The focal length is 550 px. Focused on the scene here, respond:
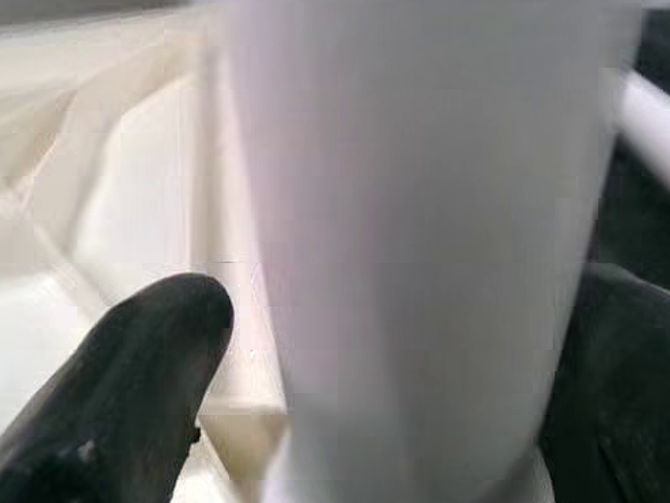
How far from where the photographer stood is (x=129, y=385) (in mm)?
65

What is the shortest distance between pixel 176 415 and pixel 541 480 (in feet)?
0.170

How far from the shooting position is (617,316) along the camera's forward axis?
73 millimetres

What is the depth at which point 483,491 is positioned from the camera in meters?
0.076

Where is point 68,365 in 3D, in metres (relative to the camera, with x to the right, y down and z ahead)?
(-0.032, 0.014, 0.067)

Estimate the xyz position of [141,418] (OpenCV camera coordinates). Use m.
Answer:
(-0.023, 0.020, 0.066)

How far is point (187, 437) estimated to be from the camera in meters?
0.079

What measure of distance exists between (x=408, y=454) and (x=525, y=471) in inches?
0.68

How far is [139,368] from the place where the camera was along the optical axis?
68mm

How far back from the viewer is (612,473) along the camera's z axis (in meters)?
0.073

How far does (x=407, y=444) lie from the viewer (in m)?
0.074

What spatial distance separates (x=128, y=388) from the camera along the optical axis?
65mm

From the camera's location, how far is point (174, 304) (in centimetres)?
8.1

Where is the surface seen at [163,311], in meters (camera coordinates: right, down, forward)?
(-0.024, 0.008, 0.078)
